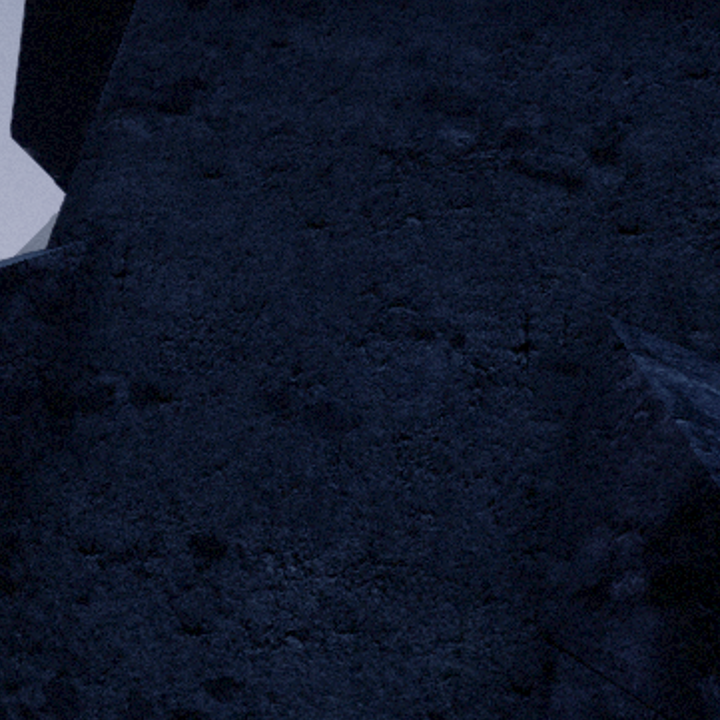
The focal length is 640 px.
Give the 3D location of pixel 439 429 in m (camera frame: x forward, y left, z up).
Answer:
(2.52, -0.30, -0.29)

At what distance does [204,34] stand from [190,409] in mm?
1908

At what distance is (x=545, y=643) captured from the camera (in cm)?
220

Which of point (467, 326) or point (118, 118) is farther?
point (118, 118)

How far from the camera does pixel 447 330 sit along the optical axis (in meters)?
2.67

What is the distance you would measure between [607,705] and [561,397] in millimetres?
1106

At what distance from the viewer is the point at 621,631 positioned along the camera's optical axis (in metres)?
1.82

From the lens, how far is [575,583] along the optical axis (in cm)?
211

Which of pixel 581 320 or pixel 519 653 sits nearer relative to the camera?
pixel 519 653

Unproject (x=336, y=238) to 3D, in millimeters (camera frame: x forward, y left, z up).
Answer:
(2867, 119, 503)

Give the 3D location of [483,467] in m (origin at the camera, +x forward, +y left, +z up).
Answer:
(2.46, -0.46, -0.42)

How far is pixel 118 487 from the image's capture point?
2565 millimetres

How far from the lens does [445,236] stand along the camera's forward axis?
2814 millimetres

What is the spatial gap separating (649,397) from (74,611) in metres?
2.27

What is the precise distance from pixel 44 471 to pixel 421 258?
6.11ft

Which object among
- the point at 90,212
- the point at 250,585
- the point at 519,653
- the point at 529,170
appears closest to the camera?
the point at 519,653

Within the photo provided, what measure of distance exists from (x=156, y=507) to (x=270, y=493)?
0.49 meters

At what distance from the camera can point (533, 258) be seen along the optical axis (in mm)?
2737

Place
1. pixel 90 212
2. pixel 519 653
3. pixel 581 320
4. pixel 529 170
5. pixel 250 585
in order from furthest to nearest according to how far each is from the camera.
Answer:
pixel 90 212 → pixel 529 170 → pixel 581 320 → pixel 250 585 → pixel 519 653

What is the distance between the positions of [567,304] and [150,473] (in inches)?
71.2

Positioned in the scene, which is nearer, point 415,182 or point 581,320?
point 581,320

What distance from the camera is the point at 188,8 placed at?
341cm

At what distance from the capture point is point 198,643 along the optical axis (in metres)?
2.31
